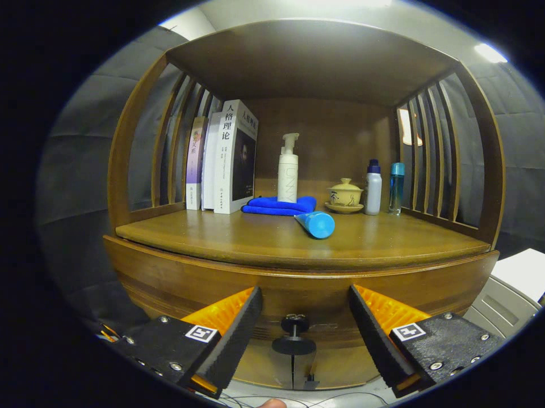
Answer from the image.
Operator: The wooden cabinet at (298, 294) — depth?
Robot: Around 5.4 in.
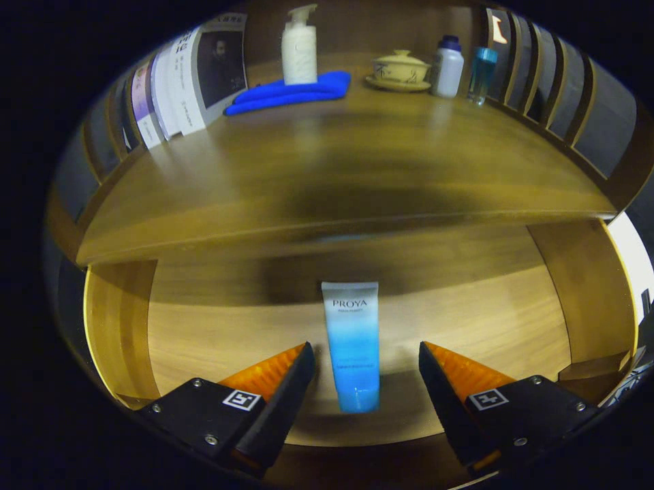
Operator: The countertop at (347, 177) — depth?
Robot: Around 4.1 in.
